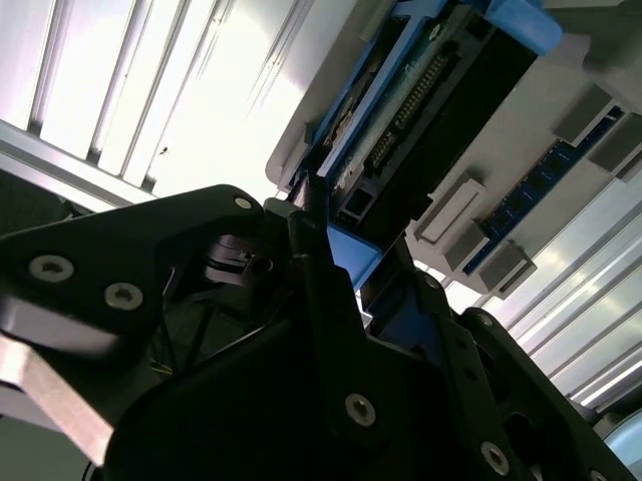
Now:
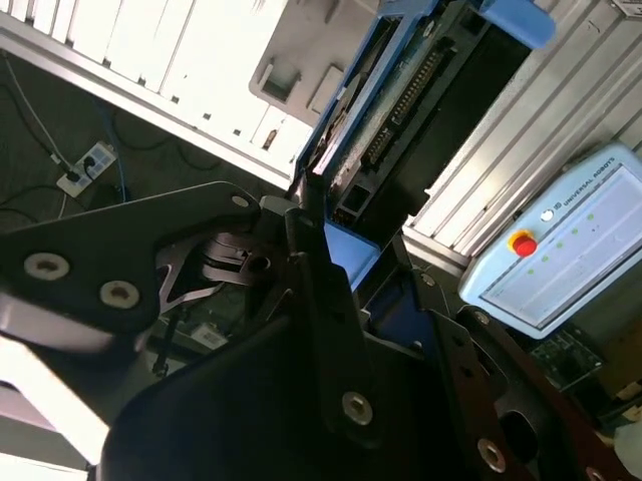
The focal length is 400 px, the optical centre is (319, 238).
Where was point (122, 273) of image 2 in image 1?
on the gripper
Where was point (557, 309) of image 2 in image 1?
out of view
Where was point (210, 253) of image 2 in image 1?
moved
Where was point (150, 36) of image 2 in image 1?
[104, 88]
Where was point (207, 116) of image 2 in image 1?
hidden
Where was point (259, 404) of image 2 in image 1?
on the gripper
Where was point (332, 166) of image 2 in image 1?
moved
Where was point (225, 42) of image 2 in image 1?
[228, 98]
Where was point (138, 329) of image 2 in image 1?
on the gripper
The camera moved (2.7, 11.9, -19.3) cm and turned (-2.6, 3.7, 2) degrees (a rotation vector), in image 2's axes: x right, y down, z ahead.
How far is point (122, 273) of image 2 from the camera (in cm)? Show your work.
Match in image 1: it moves with the camera, so can't triangulate
Estimated depth: about 7.1 cm
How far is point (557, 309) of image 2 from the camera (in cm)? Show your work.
Match in image 1: out of view, so can't triangulate
Estimated depth: about 65.3 cm
